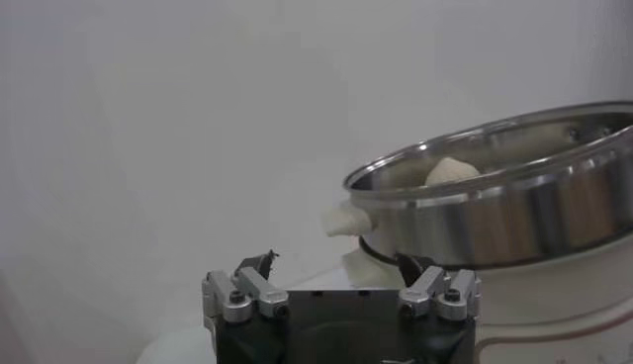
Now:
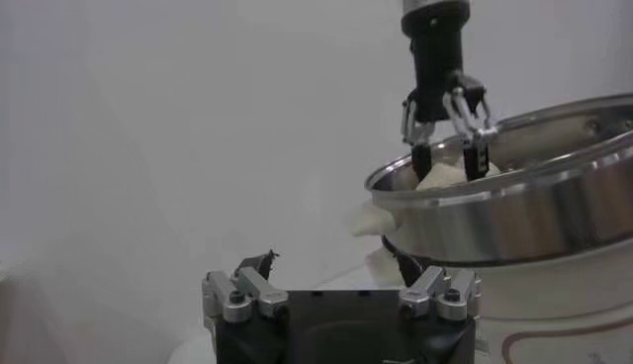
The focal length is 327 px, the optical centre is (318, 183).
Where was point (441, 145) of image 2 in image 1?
[423, 147]
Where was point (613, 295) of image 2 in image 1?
[583, 301]
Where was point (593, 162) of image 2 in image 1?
[569, 167]
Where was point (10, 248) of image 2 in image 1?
out of view
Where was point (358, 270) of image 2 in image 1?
[334, 270]
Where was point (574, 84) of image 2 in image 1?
[556, 92]
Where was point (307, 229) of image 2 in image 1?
[287, 228]
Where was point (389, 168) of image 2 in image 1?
[369, 168]
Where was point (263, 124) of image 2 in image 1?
[245, 118]
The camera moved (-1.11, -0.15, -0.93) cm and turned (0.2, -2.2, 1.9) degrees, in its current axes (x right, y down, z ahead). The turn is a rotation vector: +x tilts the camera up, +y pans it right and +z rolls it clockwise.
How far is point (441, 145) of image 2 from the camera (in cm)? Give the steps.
Match in image 1: (423, 147)
Lens distortion: small
Without the rotation = (423, 147) rotated by (-0.2, 2.2, -1.9) degrees = (436, 144)
Disparity in x = 436 − 441 = -5 px, too small to triangulate
Estimated depth ≈ 47.9 cm
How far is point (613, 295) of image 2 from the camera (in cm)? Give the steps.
Match in image 1: (583, 301)
Lens distortion: small
Without the rotation = (583, 301) rotated by (-0.2, 2.2, -1.9) degrees = (609, 297)
Disparity in x = 609 − 613 = -4 px, too small to triangulate
Estimated depth ≈ 25.8 cm
